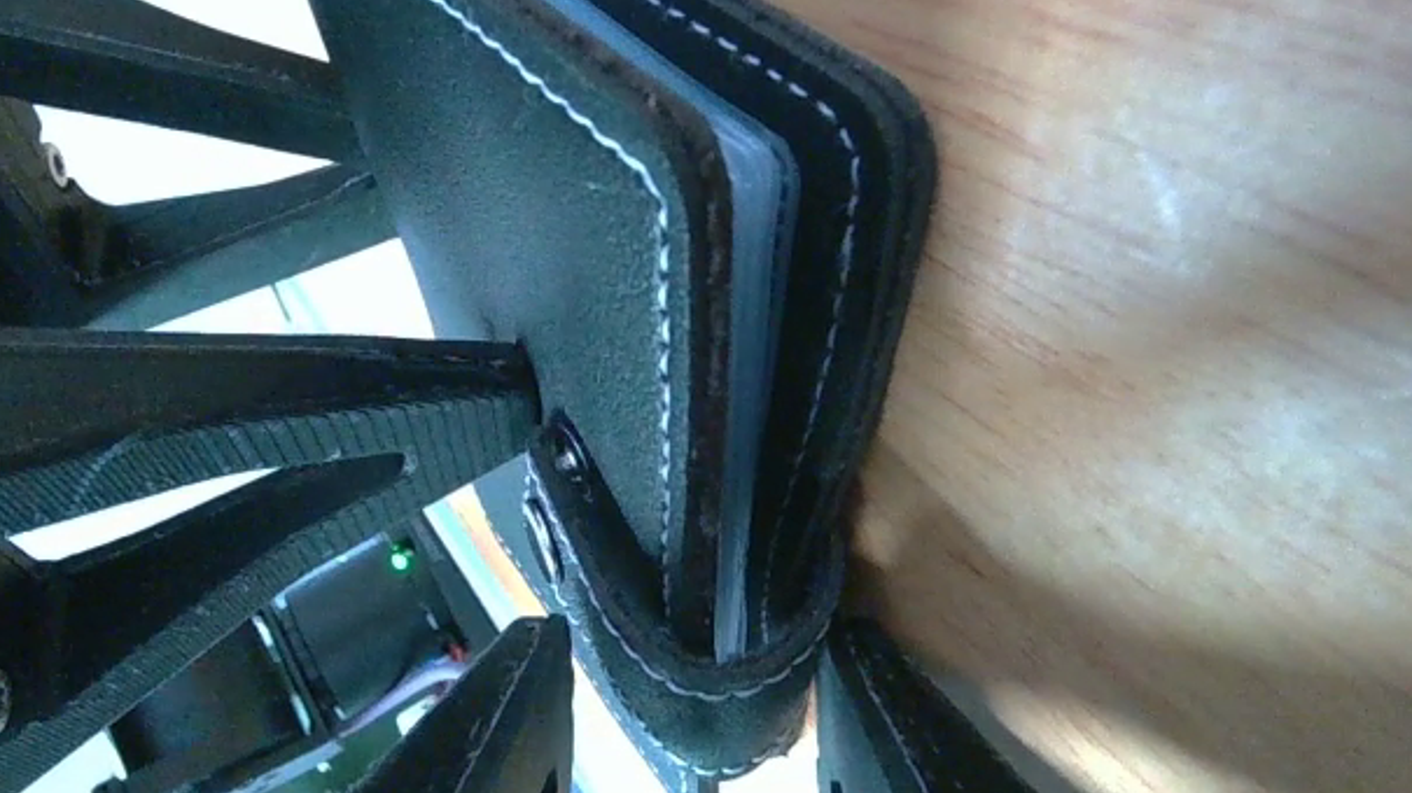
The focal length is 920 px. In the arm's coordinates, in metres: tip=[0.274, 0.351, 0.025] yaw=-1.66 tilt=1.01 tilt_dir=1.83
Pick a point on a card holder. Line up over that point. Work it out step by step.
Card holder: pixel (645, 183)
Where the gripper would land: (805, 594)
Offset right in the picture ≈ 0.001 m
Offset up in the picture ≈ 0.060 m
Picture right, in the arm's axes = (cos(yaw), sin(yaw)) = (cos(-1.66), sin(-1.66)) = (-0.089, -0.996)
Picture up, in the arm's axes = (-sin(yaw), cos(yaw)) = (0.996, -0.089)
Move = offset right × picture right + offset up × picture up = 0.001 × (-0.089, -0.996) + 0.060 × (0.996, -0.089) = (0.060, -0.006) m
Goal = tip + move = (0.274, 0.351) + (0.060, -0.006) = (0.334, 0.345) m
Distance to move = √(0.060² + (-0.006)²) = 0.060 m
Lined up already (within 0.02 m)? 0.060 ≥ 0.02, so no
